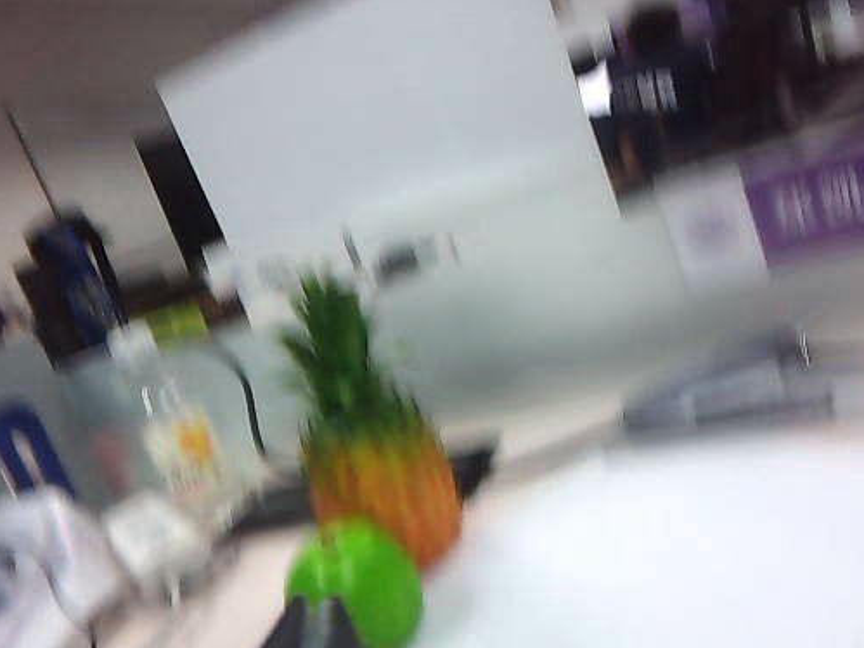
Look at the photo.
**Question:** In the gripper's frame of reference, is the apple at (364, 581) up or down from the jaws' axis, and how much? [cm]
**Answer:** The up/down offset of the apple at (364, 581) from the tool axis, in the gripper's own frame, is 28.0 centimetres down.

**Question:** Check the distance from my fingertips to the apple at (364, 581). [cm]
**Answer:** The gap between the jaw tips and the apple at (364, 581) is about 36.2 centimetres.

